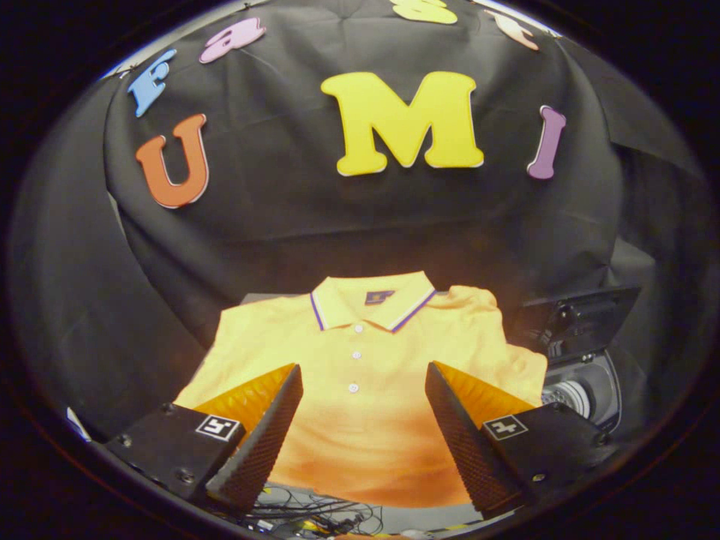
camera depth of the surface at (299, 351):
21.0 cm
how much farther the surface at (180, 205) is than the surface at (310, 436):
40.1 cm
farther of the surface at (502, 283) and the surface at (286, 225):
the surface at (502, 283)
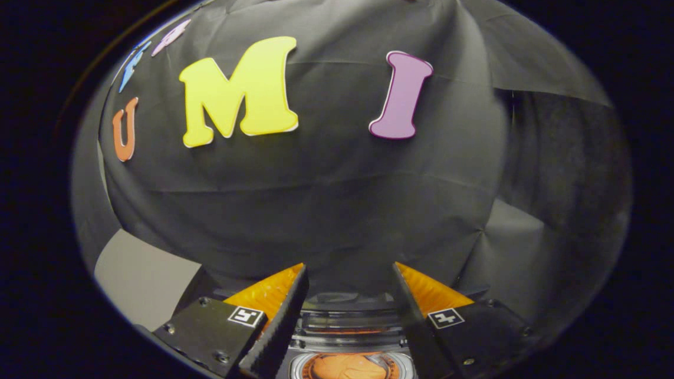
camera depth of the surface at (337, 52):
34.0 cm
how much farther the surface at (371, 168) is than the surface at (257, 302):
43.1 cm
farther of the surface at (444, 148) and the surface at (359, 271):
the surface at (359, 271)
